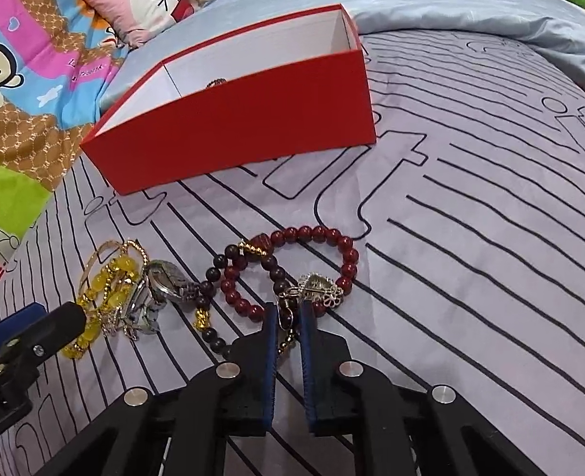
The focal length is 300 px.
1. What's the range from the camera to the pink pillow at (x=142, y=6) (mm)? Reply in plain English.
From where the picture was taken, the pink pillow at (x=142, y=6) is about 659 mm away.
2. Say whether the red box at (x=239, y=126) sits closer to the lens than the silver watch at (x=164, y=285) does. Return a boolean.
false
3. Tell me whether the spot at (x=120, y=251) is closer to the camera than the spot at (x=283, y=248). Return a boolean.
false
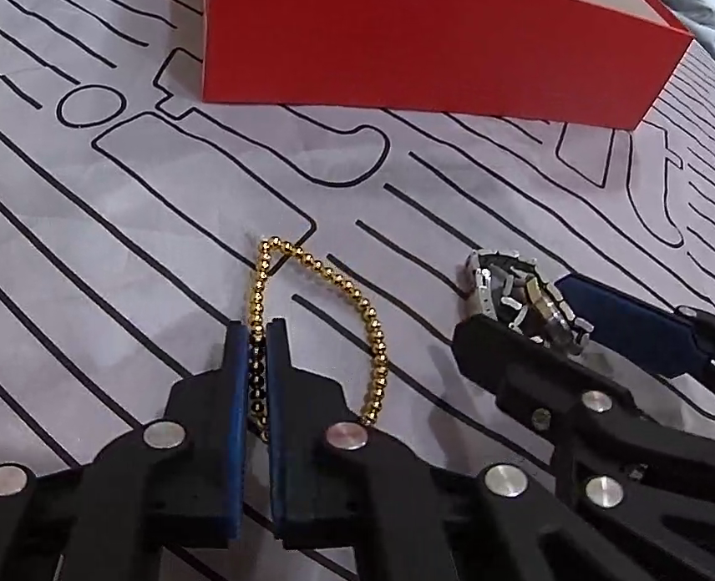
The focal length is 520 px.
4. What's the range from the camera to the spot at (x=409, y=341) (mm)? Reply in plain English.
From where the picture was taken, the spot at (x=409, y=341) is about 151 mm away.
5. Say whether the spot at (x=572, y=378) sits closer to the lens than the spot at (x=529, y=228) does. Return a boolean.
true
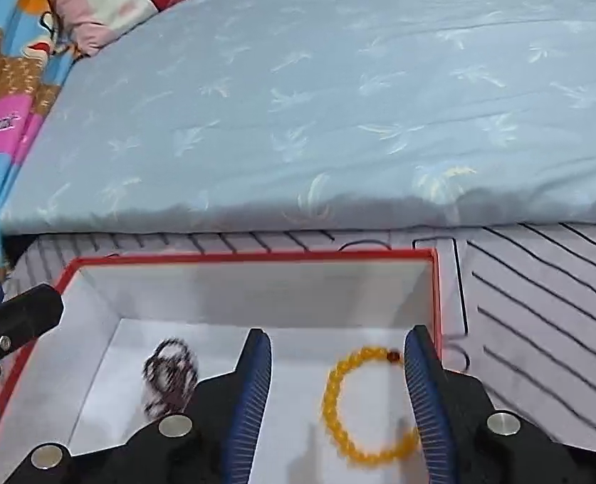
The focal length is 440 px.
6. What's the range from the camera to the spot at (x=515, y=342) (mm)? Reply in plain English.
From where the picture was taken, the spot at (x=515, y=342) is about 218 mm away.
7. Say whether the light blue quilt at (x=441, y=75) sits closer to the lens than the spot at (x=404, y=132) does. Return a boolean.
false
